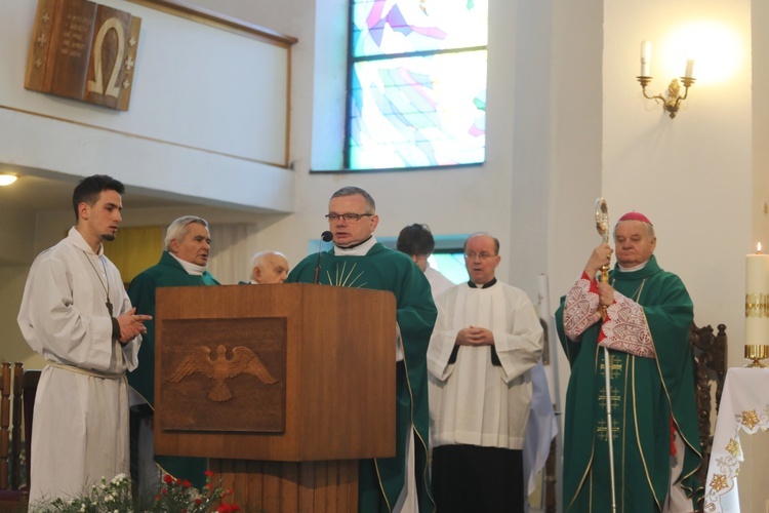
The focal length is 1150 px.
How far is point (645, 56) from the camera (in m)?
7.477
